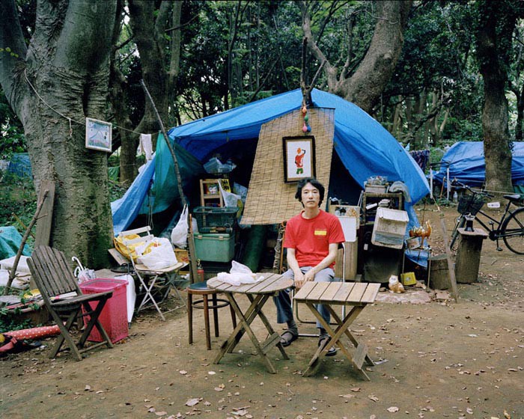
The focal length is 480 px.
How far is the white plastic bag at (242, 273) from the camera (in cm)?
377.7
